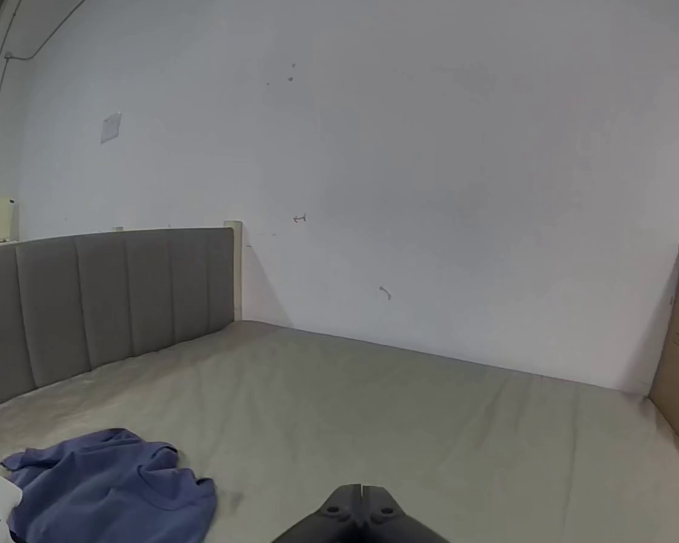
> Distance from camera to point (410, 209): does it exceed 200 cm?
No
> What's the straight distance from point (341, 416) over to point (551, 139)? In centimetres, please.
95.5
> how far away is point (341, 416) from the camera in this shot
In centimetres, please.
61.2
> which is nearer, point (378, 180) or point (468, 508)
point (468, 508)
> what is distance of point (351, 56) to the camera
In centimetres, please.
109.7
